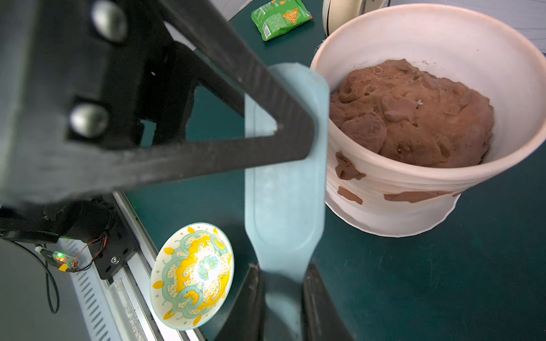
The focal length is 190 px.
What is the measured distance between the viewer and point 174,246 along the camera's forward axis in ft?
0.949

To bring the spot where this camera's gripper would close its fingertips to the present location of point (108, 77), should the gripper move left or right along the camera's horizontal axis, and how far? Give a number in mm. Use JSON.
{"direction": "left", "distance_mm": 42}

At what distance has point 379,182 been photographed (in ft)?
0.582

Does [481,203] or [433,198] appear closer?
[433,198]

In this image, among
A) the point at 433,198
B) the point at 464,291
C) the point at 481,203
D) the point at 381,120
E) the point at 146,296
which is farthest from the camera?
the point at 146,296

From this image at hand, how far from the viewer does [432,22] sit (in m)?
0.220

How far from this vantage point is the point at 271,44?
1.730 feet

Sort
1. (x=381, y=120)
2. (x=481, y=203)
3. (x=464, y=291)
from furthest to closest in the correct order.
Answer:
(x=481, y=203), (x=464, y=291), (x=381, y=120)

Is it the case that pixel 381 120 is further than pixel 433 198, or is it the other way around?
pixel 381 120

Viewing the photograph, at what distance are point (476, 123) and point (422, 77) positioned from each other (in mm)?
79

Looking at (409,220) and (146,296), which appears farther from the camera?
(146,296)

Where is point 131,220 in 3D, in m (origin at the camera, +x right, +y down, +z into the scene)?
(-0.281, 0.096, 0.372)

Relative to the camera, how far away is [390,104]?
23.1 centimetres

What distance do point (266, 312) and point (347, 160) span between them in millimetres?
137

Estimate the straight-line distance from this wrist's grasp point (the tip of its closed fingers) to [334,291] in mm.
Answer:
220

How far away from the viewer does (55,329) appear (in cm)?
31.3

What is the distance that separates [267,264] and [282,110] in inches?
2.18

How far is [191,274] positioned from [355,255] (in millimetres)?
251

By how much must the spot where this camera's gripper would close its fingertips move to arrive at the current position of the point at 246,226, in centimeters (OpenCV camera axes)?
(-1.2, -2.9, -1.8)

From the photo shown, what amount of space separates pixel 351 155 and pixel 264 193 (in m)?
0.114

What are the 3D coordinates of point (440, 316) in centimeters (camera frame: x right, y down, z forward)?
(20.4, 17.3, 23.7)

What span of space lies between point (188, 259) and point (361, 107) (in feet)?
1.075

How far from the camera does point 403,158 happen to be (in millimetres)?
211

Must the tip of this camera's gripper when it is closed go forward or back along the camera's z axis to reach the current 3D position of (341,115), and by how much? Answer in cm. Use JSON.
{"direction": "forward", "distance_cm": 14.7}

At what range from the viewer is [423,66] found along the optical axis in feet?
0.824

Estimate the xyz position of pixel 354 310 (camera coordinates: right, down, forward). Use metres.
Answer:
(0.105, 0.178, 0.255)

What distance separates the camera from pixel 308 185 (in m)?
0.074
